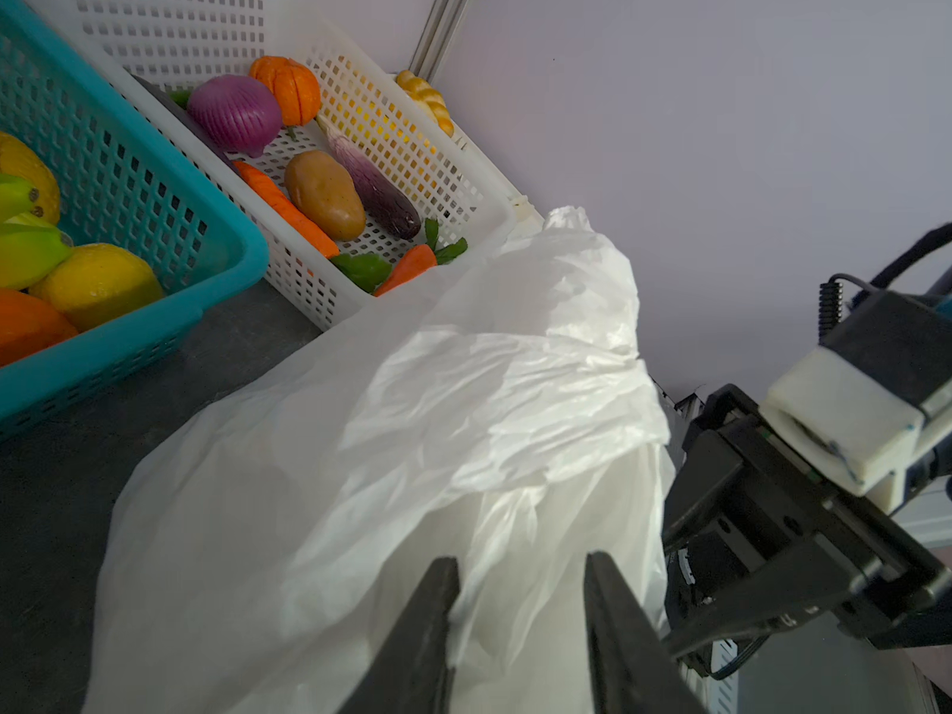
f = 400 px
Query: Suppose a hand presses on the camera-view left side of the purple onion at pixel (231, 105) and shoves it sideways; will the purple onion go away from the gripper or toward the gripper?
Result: toward the gripper
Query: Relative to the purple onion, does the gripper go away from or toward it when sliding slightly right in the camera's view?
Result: away from
